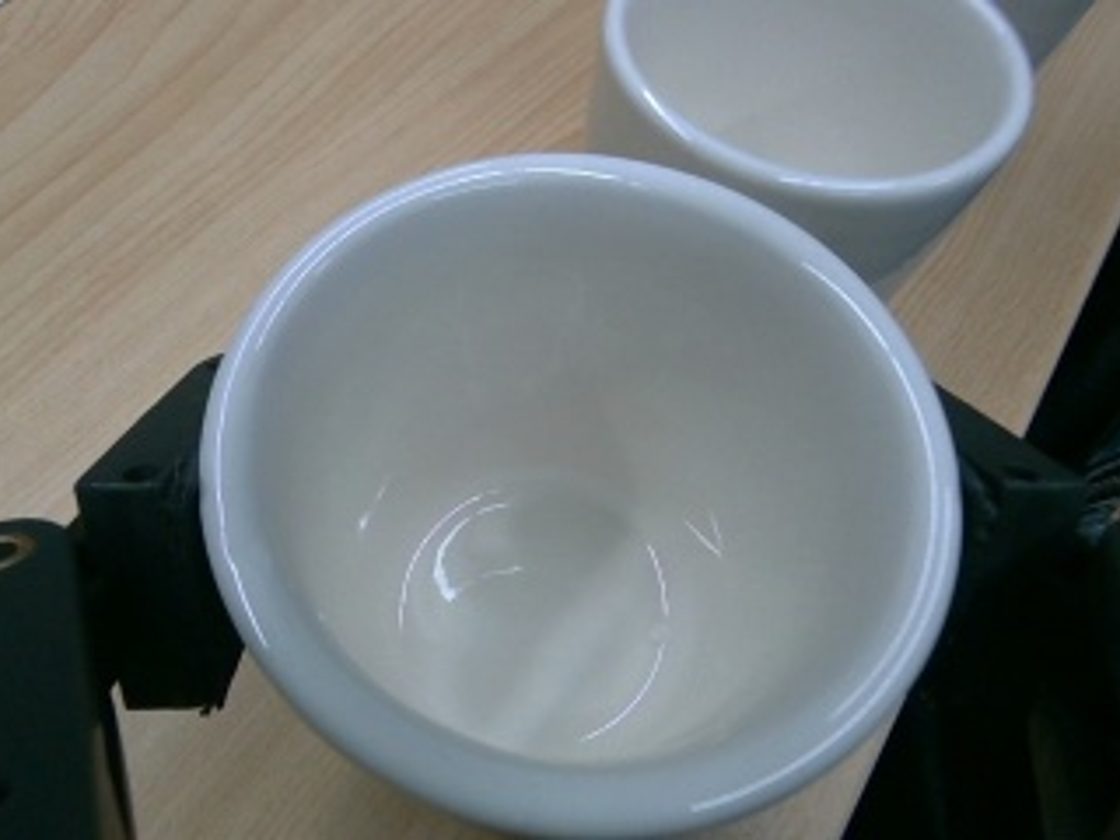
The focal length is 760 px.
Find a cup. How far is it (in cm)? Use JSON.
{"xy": [579, 481], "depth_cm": 11.5}
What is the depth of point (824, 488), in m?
0.09
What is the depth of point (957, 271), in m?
0.18
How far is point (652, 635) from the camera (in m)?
0.10
